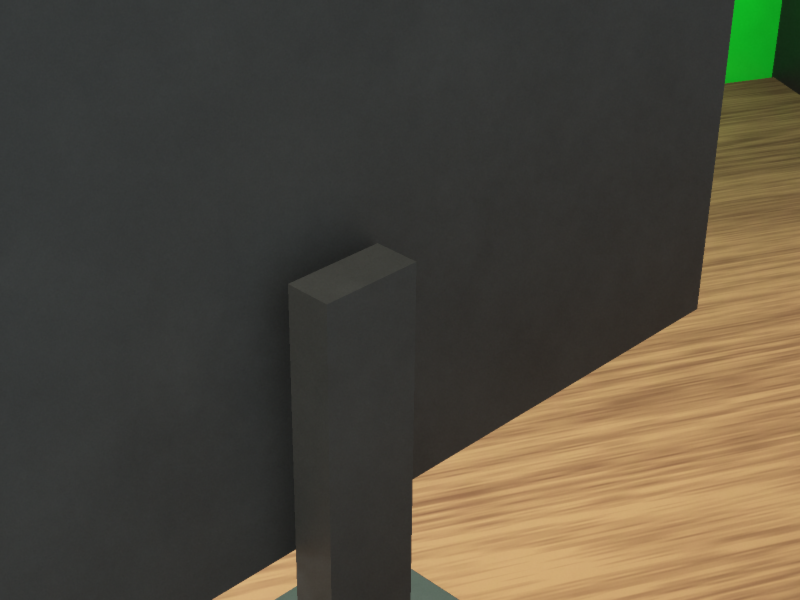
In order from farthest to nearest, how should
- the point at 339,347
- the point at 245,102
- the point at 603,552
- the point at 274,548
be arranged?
1. the point at 603,552
2. the point at 274,548
3. the point at 339,347
4. the point at 245,102

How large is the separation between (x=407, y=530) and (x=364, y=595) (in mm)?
38

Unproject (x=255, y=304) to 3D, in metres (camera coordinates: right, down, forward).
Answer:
(-0.063, 0.002, 0.674)

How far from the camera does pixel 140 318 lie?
2.060ft

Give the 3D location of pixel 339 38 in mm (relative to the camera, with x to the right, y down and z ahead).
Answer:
(-25, -109, 651)

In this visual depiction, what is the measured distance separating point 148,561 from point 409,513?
0.14 metres

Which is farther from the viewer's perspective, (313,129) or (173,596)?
(173,596)

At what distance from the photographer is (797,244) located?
132.0cm

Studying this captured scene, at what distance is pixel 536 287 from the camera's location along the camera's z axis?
0.83m

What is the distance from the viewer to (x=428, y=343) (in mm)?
775

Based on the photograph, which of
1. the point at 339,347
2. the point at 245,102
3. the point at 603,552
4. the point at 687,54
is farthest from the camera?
the point at 603,552

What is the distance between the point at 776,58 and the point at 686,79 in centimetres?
82.6

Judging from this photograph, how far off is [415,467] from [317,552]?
8.6 cm

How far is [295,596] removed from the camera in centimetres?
90.9

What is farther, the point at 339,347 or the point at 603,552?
the point at 603,552

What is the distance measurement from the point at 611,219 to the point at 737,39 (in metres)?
0.83

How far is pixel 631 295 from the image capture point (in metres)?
0.90

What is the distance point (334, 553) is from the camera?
73.7 centimetres

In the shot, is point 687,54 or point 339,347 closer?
point 339,347

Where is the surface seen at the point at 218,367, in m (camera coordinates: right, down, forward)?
(-0.078, 0.029, 0.671)

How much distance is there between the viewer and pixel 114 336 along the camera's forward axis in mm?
621

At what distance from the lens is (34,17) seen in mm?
540

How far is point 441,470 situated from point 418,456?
233 mm
